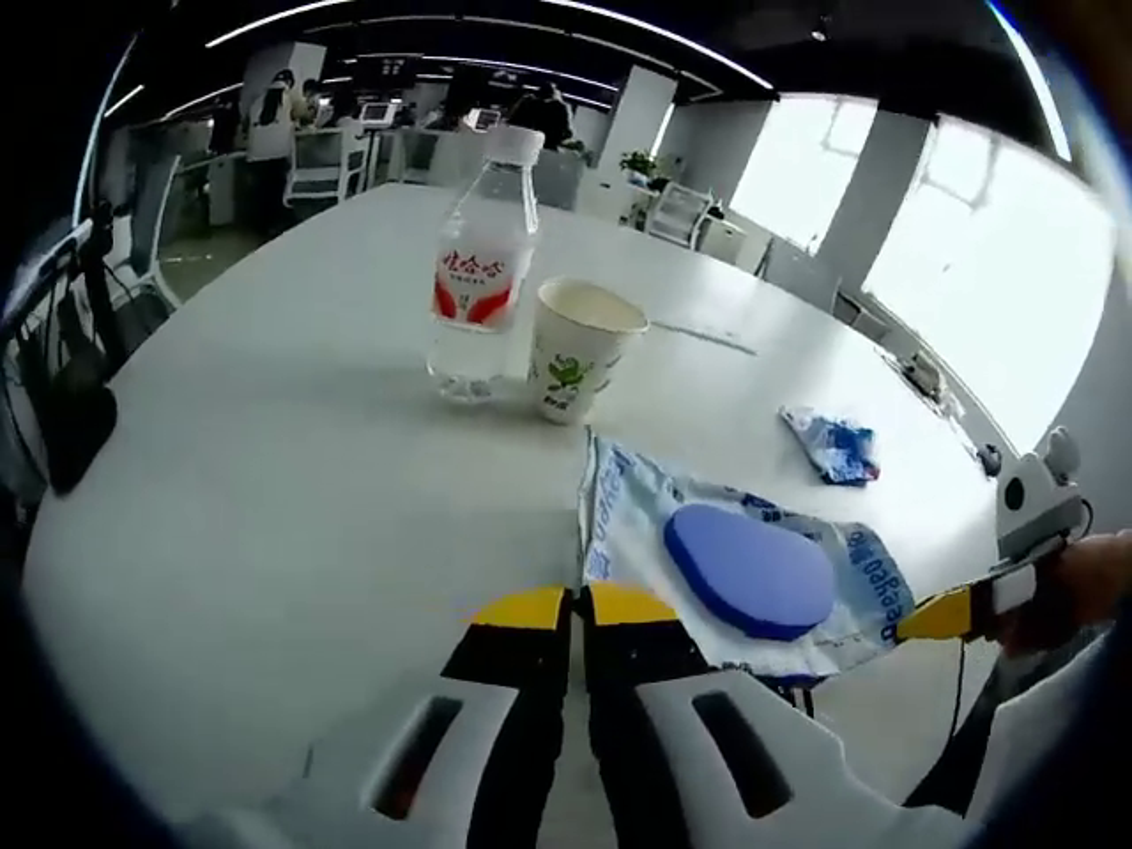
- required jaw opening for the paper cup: 59 millimetres.
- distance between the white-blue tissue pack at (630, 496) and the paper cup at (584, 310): 146 millimetres.
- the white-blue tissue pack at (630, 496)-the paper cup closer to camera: The white-blue tissue pack.
